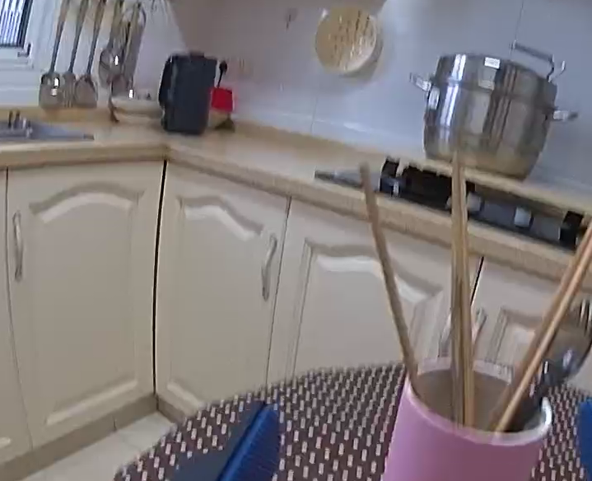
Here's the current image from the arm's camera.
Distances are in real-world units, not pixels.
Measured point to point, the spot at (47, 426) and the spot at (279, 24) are 1425 mm apart.
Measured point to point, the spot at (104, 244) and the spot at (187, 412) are 511 mm apart.
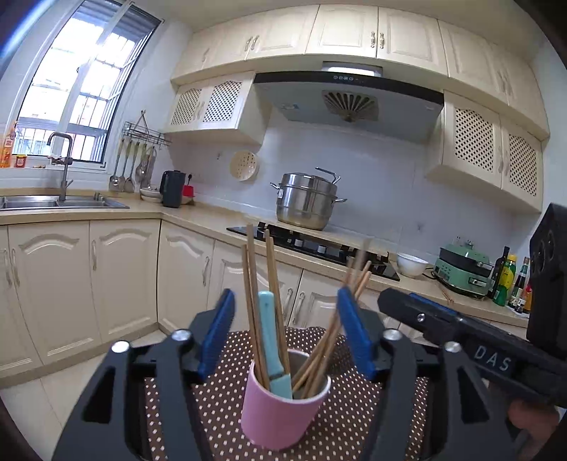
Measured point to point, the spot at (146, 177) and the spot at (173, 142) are 371 mm apart.
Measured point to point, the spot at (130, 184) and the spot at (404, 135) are 1818 mm apart.
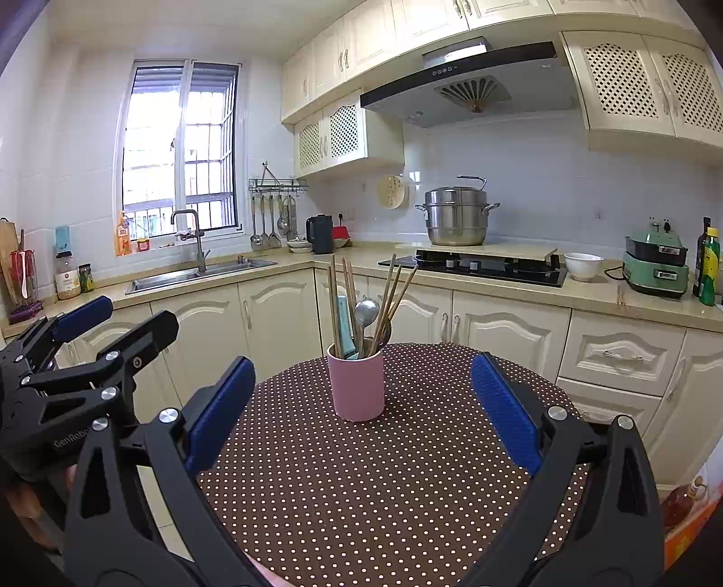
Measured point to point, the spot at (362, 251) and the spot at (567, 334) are 1213 mm apart.
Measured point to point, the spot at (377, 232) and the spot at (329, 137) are 710 mm apart.
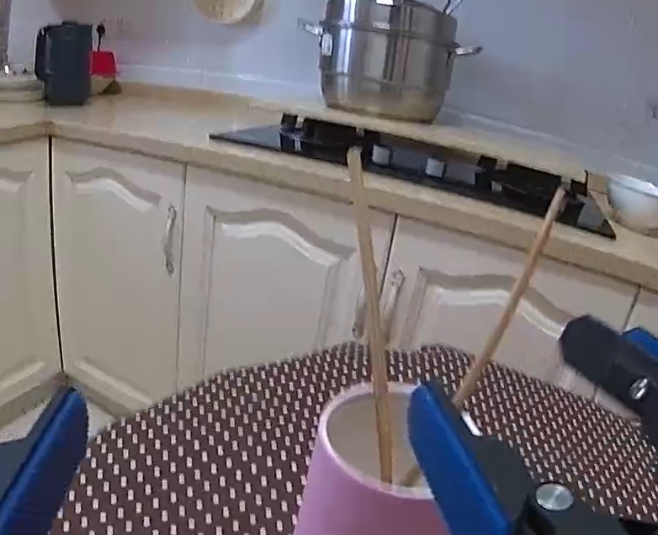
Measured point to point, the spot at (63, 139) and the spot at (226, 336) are 569 mm apart.
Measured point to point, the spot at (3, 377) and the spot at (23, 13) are 1169 mm apart.
